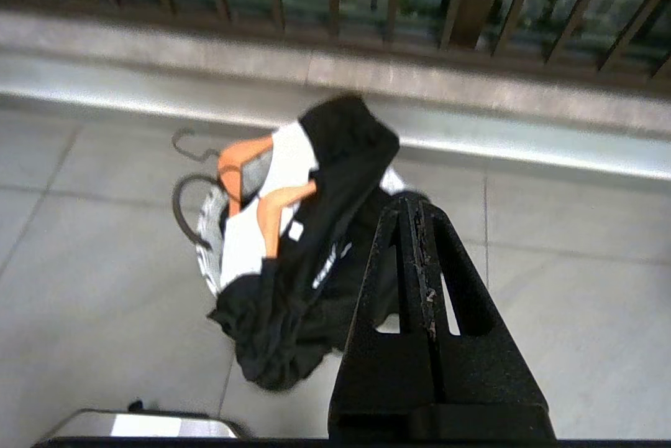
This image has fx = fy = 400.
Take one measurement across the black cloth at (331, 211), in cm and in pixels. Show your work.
True span ≈ 51.5 cm
Edges: (253, 381), (374, 118)
Span in pixels = √((374 - 253)² + (381 - 118)²) = 289 px
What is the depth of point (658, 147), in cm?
104.7
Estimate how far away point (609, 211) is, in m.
1.165
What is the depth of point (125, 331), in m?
0.920
